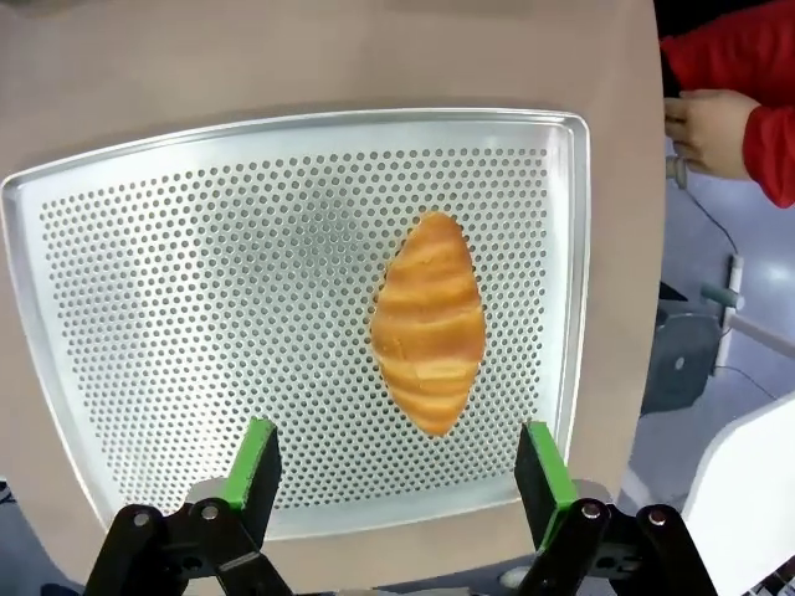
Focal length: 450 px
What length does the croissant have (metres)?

~0.118 meters

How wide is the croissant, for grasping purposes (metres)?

~0.068 meters

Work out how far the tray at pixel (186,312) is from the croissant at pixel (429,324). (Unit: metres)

~0.156 meters

